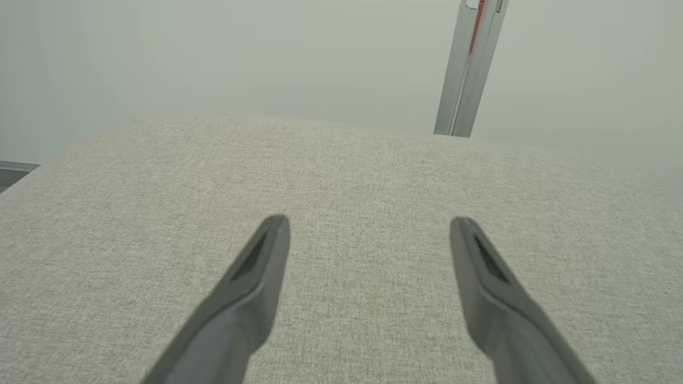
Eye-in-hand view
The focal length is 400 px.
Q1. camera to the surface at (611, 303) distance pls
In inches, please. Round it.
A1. The z-distance from the camera to the surface at (611, 303) is 9 inches.

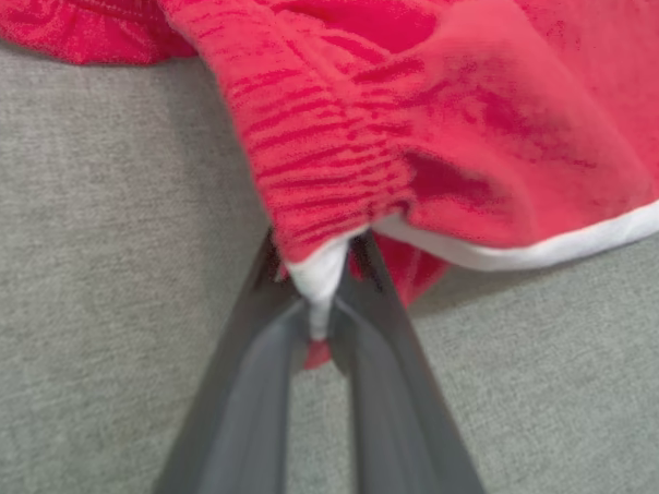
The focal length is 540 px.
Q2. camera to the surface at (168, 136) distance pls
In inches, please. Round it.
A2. The z-distance from the camera to the surface at (168, 136) is 5 inches.

